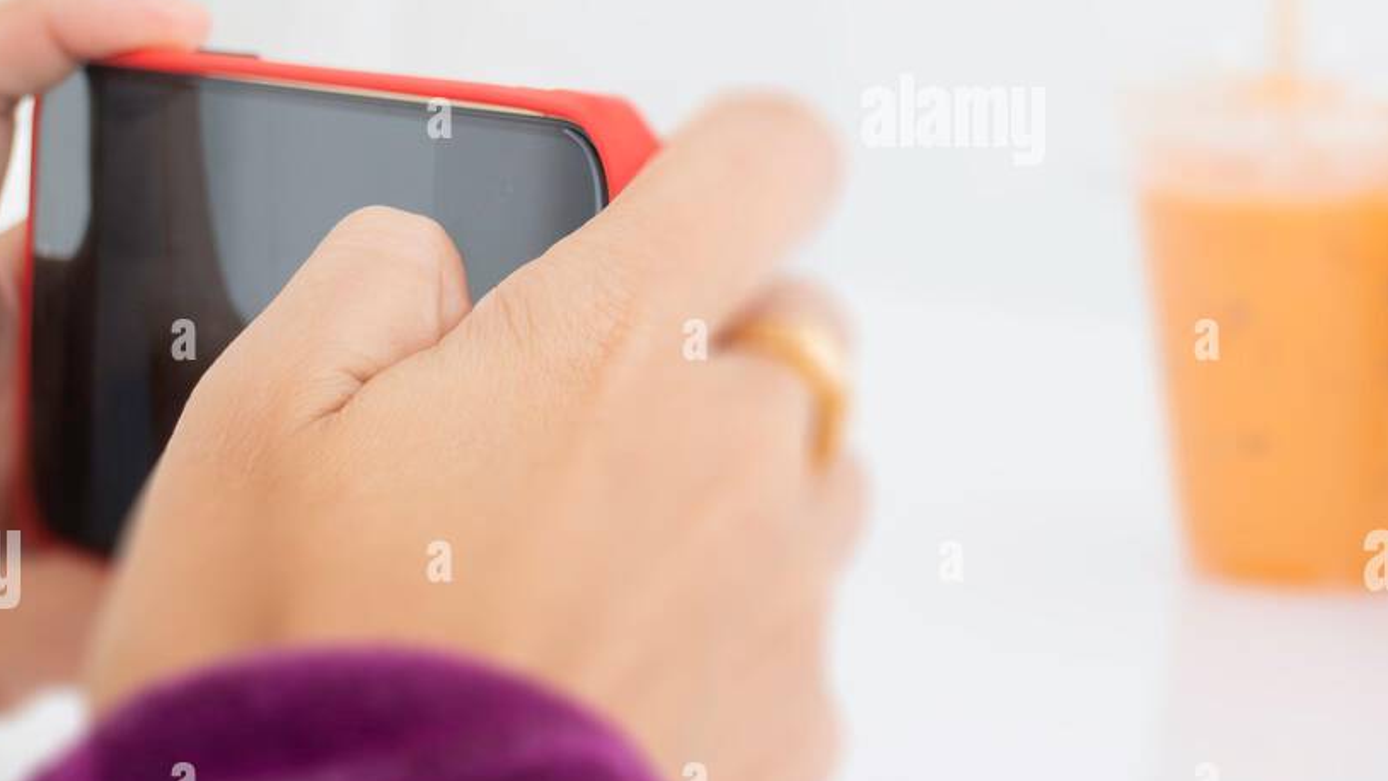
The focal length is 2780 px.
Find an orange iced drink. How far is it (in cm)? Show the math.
Location: (1308, 319)
Edge pixels: (1308, 87), (1308, 580)
Span in pixels = 580 − 87 = 493 px
Physical span ≈ 11.7 cm
Distance from the camera = focal length × physical span / span in pixels = 2780 × 11.7 / 493 = 66.0 cm
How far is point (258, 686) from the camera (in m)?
0.343
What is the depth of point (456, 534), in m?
0.358
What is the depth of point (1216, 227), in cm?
66.1
